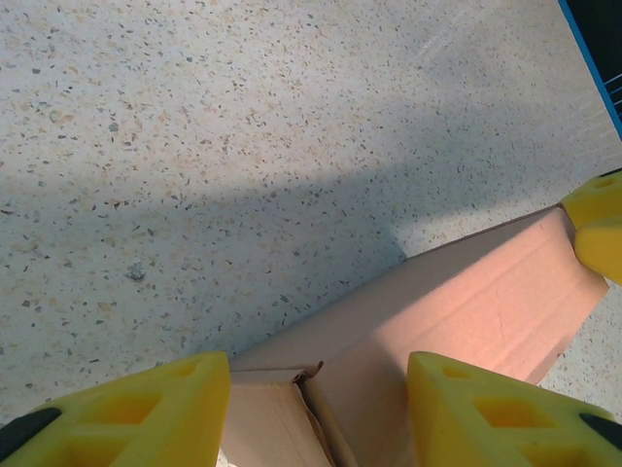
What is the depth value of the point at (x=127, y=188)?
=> 175 millimetres.
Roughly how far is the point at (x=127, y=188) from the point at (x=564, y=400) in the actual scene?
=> 177 millimetres.
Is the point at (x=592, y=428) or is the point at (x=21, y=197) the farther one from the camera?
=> The point at (x=21, y=197).
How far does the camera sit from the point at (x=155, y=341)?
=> 162 millimetres.
